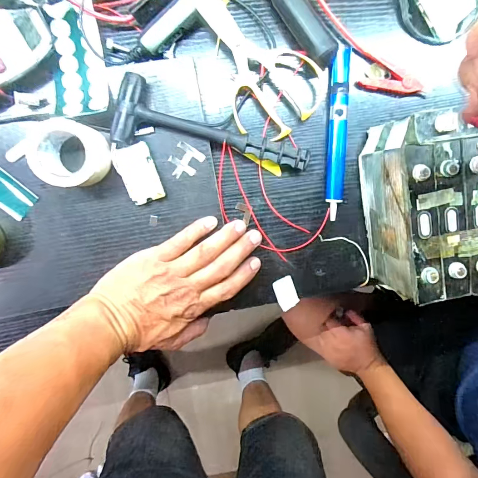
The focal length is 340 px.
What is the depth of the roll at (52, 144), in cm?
33.3
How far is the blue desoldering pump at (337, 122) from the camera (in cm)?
38.2
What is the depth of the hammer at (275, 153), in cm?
35.1
